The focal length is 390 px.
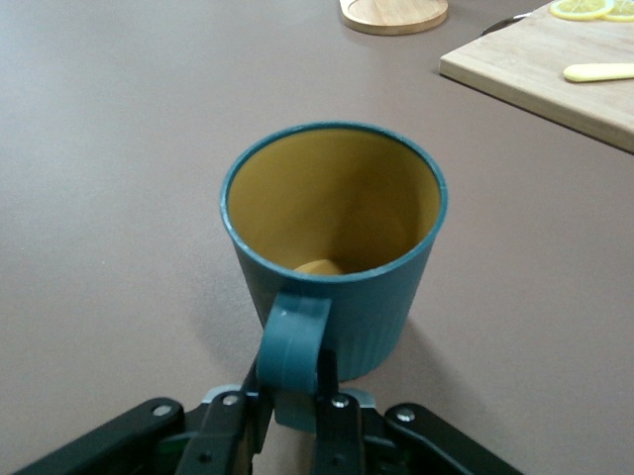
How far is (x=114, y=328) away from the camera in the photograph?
225 millimetres

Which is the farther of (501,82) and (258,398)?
(501,82)

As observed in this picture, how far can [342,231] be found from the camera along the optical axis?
200mm

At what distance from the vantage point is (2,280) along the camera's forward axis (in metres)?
0.26

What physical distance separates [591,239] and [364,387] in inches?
6.74

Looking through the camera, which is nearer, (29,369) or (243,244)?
(243,244)

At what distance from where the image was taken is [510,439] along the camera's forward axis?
169mm

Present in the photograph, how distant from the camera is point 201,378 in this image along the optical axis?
0.20 meters

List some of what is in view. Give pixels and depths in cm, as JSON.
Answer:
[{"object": "cup", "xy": [338, 247], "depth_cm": 21.0}]

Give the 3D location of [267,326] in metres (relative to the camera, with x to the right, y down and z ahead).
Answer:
(-0.016, 0.025, 0.115)

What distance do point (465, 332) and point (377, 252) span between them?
6.4cm

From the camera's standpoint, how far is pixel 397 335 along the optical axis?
17.9 cm

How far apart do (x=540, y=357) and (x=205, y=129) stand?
32.2cm

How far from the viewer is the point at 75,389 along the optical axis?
0.663ft

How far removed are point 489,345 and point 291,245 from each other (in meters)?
0.12

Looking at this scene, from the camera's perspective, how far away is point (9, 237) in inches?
11.27

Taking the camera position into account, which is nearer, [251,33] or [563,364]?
[563,364]

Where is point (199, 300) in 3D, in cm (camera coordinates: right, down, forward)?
(-7.3, 3.6, 23.3)
